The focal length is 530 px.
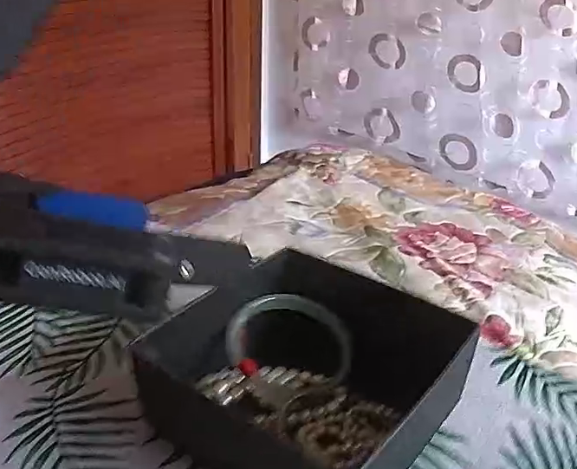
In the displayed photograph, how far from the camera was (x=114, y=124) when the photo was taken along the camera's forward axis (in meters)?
1.124

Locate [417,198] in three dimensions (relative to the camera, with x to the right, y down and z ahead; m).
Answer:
(0.326, -0.100, 1.347)

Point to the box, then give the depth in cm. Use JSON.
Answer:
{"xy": [269, 451], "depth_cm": 19.5}

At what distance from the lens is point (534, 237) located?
1.213 meters

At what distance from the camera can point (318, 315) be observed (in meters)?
0.322

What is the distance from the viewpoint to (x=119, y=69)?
3.586 feet

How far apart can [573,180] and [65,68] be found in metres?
1.730

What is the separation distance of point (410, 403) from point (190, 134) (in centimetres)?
116.9

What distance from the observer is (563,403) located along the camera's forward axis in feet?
0.944

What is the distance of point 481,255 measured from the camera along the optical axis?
111.1 centimetres

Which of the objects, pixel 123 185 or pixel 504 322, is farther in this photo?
pixel 123 185

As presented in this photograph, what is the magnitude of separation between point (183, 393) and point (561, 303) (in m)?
0.936

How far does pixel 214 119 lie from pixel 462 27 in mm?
1085

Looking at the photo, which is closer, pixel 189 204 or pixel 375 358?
pixel 375 358

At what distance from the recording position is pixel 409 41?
2.002 meters

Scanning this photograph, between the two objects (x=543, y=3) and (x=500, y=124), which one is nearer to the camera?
(x=543, y=3)

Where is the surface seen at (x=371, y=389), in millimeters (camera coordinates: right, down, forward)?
(47, 86, 288)

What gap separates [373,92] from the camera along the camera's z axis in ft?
7.095
